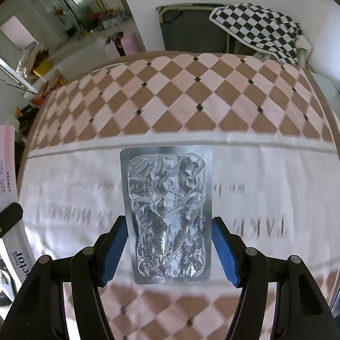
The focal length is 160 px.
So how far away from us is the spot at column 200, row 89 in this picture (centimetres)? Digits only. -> 29.6
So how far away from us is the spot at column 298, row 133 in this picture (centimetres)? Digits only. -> 23.0
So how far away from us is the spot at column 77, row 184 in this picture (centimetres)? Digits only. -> 28.8
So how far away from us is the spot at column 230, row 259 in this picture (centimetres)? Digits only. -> 7.3
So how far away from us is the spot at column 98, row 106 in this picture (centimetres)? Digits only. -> 33.9
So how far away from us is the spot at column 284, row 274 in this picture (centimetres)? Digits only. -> 5.5
